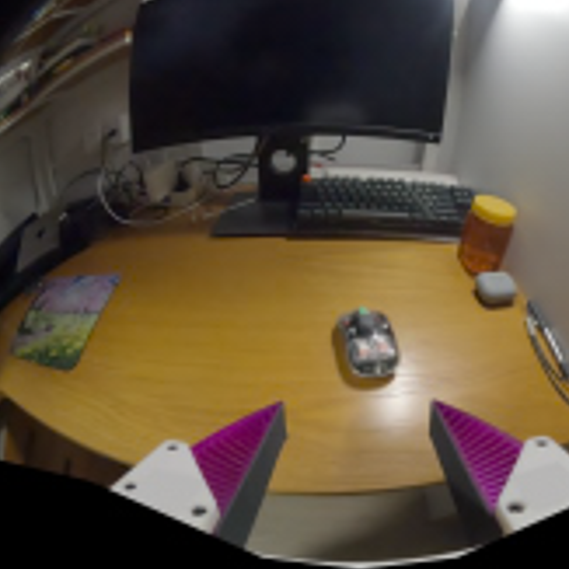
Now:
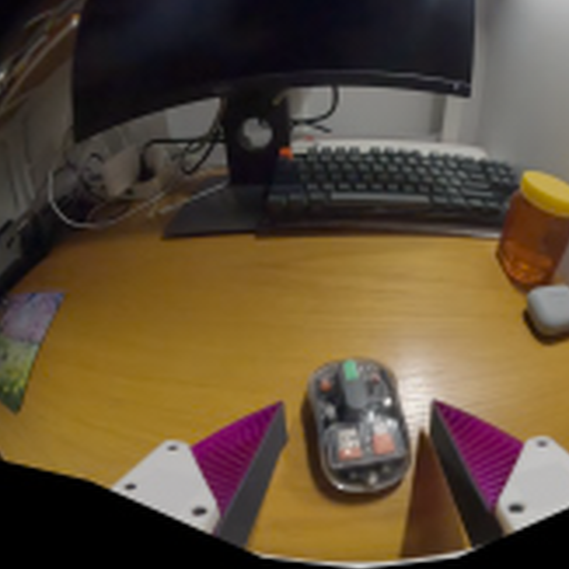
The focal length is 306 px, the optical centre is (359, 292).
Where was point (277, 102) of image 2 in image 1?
[303, 141]
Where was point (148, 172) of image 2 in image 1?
[184, 184]
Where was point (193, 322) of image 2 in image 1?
[250, 292]
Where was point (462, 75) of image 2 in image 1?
[436, 126]
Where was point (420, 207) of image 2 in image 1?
[403, 221]
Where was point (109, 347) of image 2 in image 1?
[179, 310]
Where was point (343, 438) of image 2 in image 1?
[360, 344]
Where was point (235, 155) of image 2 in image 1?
[265, 177]
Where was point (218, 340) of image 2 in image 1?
[270, 302]
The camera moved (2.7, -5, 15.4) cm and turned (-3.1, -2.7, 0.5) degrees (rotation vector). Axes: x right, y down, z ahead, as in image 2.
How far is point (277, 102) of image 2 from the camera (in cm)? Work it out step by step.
Match in image 1: (303, 141)
Lens distortion: too large to triangulate
Depth ≈ 36.0 cm
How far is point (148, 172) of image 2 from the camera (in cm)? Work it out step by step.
Match in image 1: (184, 184)
Lens distortion: too large to triangulate
Depth ≈ 46.1 cm
